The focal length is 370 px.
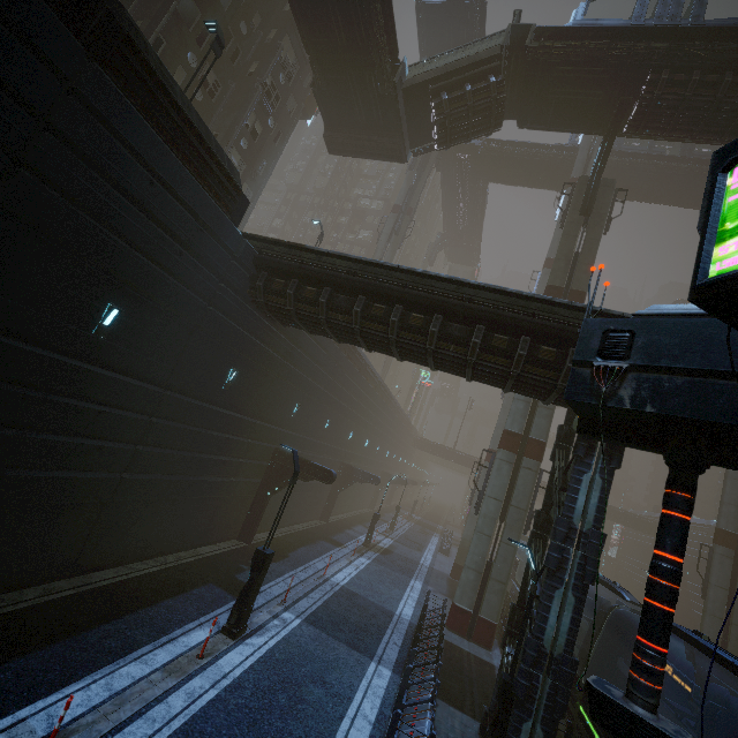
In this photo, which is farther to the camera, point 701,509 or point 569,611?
point 701,509

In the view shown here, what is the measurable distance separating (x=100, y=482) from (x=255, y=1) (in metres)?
30.2

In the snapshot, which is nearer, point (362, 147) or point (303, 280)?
point (303, 280)

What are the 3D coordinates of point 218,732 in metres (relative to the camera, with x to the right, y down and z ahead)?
(-3.14, 7.59, 7.70)

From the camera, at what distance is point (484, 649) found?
56.3ft

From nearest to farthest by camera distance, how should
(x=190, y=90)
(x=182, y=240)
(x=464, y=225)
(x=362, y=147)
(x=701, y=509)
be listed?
(x=182, y=240) < (x=190, y=90) < (x=362, y=147) < (x=464, y=225) < (x=701, y=509)

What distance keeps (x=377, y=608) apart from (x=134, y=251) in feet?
56.8

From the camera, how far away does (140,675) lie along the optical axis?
8.41 m

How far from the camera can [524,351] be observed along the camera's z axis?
1073 centimetres

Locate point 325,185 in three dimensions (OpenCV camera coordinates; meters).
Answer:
(-7.69, -32.71, 65.62)

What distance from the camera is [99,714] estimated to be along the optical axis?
23.3ft

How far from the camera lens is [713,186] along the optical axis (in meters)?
2.50

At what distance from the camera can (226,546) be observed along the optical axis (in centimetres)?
1752

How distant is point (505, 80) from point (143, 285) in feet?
80.3

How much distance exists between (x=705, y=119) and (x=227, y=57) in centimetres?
2724

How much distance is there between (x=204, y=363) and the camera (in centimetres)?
1349

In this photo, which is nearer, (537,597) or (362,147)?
(537,597)

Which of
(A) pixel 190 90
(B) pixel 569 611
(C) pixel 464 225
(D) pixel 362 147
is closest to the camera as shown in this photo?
(B) pixel 569 611

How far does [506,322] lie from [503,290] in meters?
1.05

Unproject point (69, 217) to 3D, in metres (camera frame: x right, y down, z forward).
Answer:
(-6.60, -3.34, 8.13)

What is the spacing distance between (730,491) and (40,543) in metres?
37.2

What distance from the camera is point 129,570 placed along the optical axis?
12375 mm

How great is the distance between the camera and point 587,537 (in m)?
9.45
